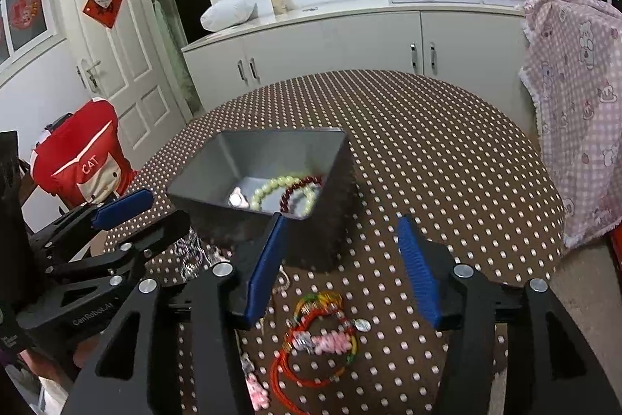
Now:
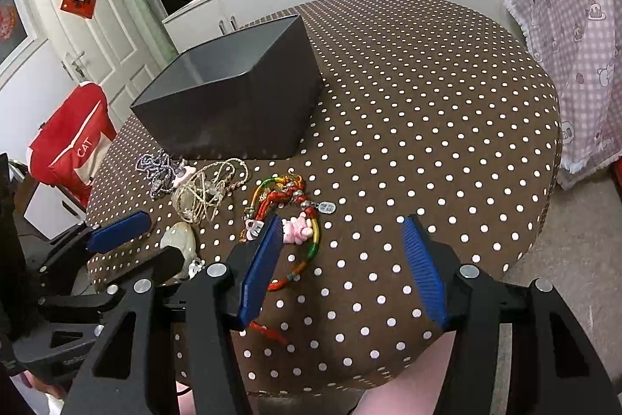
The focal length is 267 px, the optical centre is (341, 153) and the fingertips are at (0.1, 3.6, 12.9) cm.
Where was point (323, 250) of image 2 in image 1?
[359, 360]
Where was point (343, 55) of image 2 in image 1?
[372, 154]
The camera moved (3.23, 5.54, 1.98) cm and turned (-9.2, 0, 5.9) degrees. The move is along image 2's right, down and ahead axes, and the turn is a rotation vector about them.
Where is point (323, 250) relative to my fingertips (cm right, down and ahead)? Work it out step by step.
In image 1: (359, 360)
Lens distortion: too large to triangulate
Depth by eye ≈ 12.7 cm
Right of the camera ≈ -0.9 cm
Down from the camera ≈ 4.8 cm
Offset = (right, down, depth) − fingertips = (-0.9, 4.8, 12.7) − (0.1, 3.6, 12.9) = (-1.0, 1.2, -0.2) cm
Is that point where the fingertips would close? maybe
